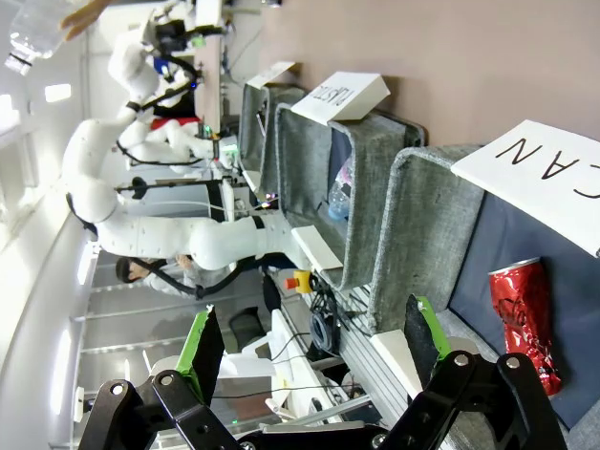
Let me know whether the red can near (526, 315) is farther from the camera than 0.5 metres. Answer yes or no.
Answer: no
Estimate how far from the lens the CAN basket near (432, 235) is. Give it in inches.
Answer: about 14.2 inches
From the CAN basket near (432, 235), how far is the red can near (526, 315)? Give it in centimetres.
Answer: about 14.5 centimetres
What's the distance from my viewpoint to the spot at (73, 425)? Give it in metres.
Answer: about 2.324 metres
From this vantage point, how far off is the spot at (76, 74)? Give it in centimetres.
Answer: about 403.1 centimetres
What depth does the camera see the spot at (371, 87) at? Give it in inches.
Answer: about 16.1 inches
